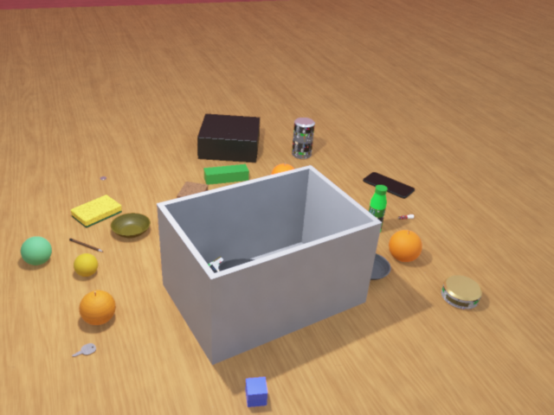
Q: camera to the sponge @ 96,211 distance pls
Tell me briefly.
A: Around 141 cm.
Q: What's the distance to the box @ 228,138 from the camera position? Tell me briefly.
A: About 169 cm from the camera.
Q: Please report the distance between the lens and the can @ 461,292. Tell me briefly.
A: Close to 122 cm.
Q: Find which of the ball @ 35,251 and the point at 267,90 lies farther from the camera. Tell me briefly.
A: The point at 267,90, it's more distant.
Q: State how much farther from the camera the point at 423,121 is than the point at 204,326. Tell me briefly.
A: Close to 105 cm.
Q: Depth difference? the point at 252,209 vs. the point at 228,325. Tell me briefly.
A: by 23 cm
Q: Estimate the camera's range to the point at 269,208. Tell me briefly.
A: About 127 cm from the camera.
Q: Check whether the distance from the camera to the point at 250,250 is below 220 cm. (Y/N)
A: Y
